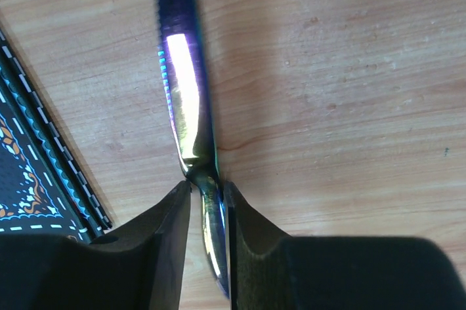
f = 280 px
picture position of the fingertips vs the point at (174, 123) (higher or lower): lower
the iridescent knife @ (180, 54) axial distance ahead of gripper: 24 mm
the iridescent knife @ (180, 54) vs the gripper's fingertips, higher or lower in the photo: higher
